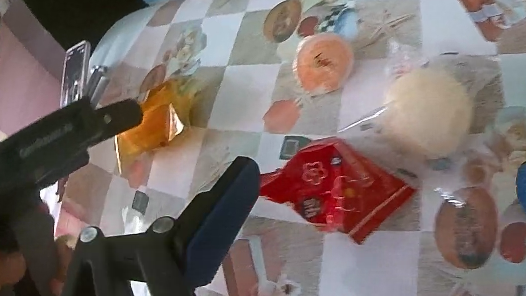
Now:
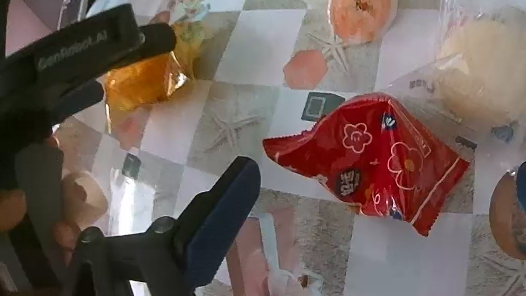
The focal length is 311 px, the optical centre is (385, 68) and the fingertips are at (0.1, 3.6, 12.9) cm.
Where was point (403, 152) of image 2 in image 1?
[345, 183]
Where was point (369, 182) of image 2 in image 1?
[327, 207]
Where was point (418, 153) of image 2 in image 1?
[358, 184]
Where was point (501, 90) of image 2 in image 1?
[431, 130]
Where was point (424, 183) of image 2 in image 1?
[365, 206]
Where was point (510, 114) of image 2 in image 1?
[441, 149]
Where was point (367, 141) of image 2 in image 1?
[322, 175]
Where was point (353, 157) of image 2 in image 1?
[312, 188]
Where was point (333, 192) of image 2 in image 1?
[301, 215]
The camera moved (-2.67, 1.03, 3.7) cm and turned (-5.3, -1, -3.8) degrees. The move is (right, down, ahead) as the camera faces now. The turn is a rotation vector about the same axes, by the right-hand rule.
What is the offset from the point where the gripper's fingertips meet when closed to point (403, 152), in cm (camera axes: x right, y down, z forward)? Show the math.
In image 1: (345, 183)
Lens distortion: small
Without the rotation = (345, 183) rotated by (5.3, 1, 3.8) degrees = (345, 148)
Shift in x = 345 - 403 = -58 px
Pixels from centre = 345 - 385 = -40 px
Depth = (focal length * move right - pixels from centre * move ahead) / shift = (311 * (-2.67) - (-40) * 3.7) / (-58) = (-830.37 - (-148)) / (-58) = -682.37 / (-58) = 11.8 cm
Right of the camera = (x - centre x) * depth / focal length = (403 - 385) * 11.8 / 311 = 0.7 cm
Down from the camera = (y - centre y) * depth / focal length = (152 - 68) * 11.8 / 311 = 3.2 cm
Offset = (right, down, depth) - fingertips = (0.7, 3.2, 11.8) - (0.1, 3.6, 12.9) = (0.6, -0.4, -1.1) cm
Is that point where the fingertips would close? yes
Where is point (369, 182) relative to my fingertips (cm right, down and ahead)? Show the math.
In image 1: (327, 207)
Lens distortion: too large to triangulate
Depth by eye ≈ 12.6 cm
Right of the camera ≈ -0.7 cm
Down from the camera ≈ 4.8 cm
Offset = (right, down, depth) - fingertips = (-0.7, 4.8, 12.6) - (0.1, 3.6, 12.9) = (-0.8, 1.2, -0.3) cm
Is that point where the fingertips would close? maybe
